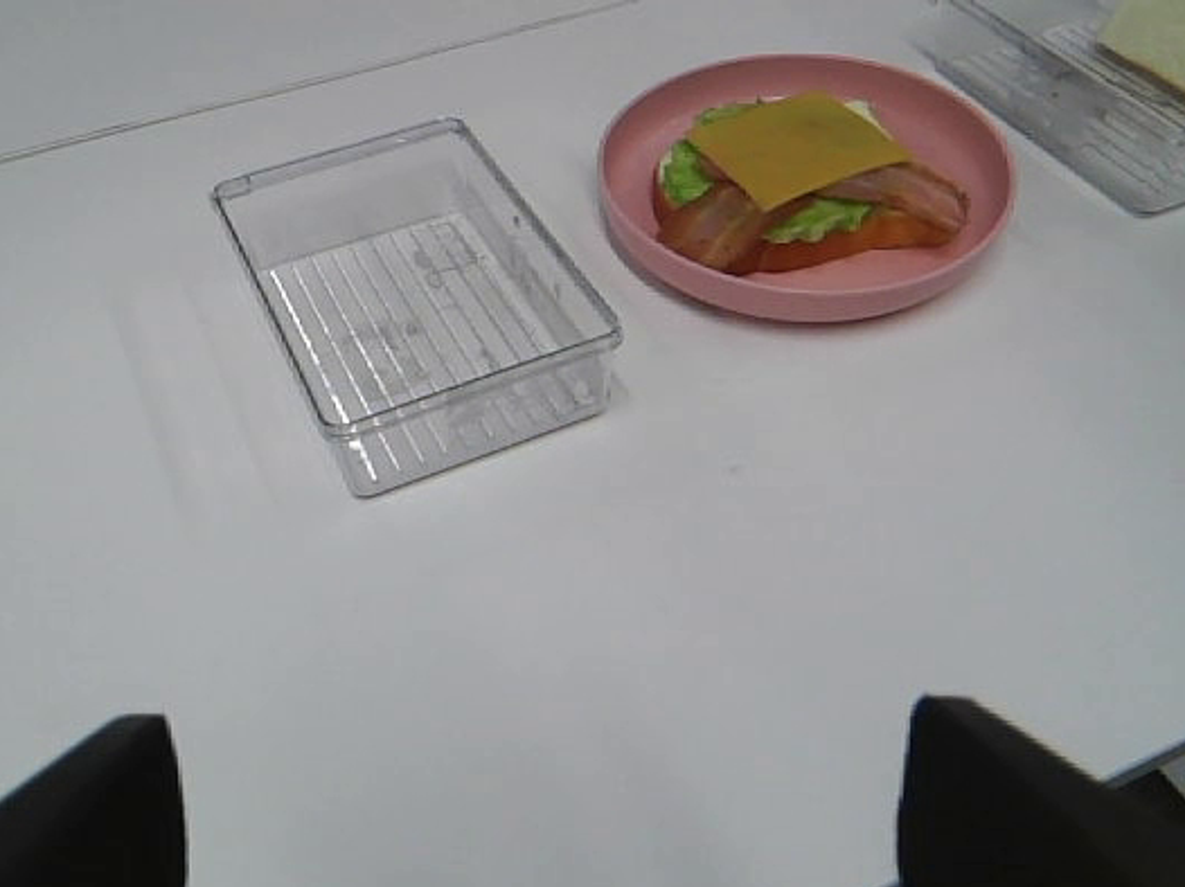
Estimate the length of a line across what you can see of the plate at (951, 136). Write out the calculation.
Actual size ≈ 20.2 cm
Edge pixels: (602, 187), (1014, 187)
Size in the image = 1014 - 602 = 412 px
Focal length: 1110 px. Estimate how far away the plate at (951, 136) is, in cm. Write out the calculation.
Depth = focal length * actual size / size in the image = 1110 * 20.2 / 412 = 54.4 cm
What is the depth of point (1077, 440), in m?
0.475
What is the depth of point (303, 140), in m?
0.654
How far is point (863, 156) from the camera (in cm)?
55.2
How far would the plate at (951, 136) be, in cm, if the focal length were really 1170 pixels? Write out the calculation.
Depth = focal length * actual size / size in the image = 1170 * 20.2 / 412 = 57.4 cm
